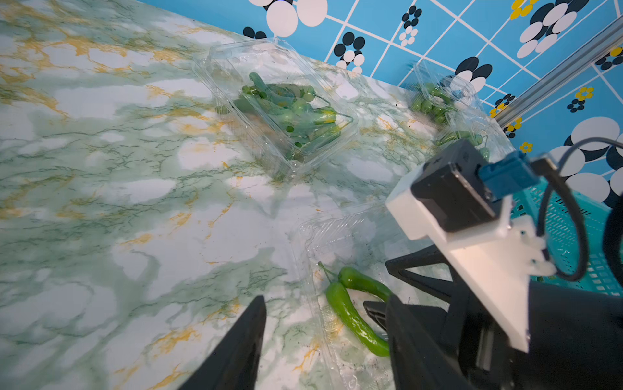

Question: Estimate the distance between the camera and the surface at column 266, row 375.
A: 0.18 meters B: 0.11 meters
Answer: A

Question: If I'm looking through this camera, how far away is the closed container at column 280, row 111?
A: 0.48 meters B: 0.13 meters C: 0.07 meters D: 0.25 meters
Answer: D

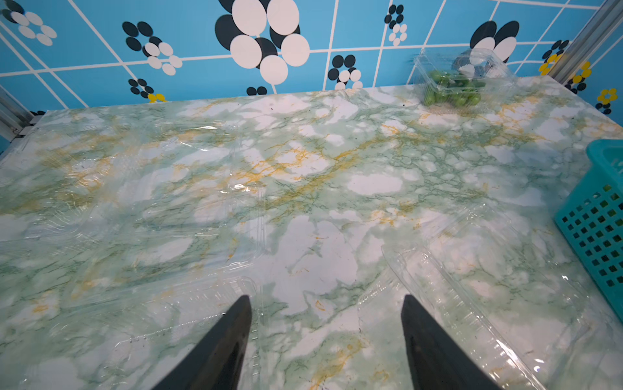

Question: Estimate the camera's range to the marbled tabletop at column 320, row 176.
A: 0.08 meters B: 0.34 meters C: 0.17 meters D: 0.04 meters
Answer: B

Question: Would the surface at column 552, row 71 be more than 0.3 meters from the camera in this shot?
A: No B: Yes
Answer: B

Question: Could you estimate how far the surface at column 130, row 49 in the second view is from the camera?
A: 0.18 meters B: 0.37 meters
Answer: B

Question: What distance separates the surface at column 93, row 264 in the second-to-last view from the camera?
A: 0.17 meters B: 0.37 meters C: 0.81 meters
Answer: A

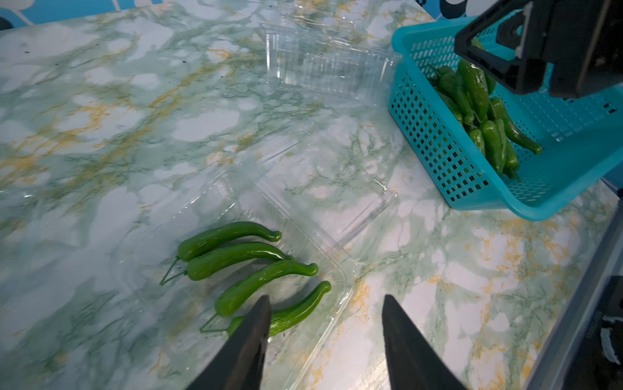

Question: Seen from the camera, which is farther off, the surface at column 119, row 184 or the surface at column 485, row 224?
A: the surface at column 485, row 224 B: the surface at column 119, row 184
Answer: A

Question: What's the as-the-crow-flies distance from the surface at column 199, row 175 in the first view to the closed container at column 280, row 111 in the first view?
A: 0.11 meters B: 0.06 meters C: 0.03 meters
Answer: A

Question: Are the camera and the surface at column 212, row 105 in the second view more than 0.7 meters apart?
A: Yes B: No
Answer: B

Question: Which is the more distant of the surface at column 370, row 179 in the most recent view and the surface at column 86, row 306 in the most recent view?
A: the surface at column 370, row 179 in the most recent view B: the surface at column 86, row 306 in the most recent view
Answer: A

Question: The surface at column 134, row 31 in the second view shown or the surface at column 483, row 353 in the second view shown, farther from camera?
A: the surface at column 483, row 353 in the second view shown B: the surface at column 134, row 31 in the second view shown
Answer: B

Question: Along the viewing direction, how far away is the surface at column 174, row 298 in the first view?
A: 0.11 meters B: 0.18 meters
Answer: B

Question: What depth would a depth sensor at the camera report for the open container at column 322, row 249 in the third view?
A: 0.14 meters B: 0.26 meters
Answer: B

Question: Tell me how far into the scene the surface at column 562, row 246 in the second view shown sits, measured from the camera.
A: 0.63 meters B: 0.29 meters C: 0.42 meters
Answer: B

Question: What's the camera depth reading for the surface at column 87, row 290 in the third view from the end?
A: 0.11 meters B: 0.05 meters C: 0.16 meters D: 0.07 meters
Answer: C

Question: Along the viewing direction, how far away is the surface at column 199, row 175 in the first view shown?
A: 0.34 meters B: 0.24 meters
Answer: B

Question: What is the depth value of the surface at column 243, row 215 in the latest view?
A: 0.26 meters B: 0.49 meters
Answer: A

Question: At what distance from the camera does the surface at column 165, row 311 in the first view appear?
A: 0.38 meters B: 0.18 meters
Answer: B

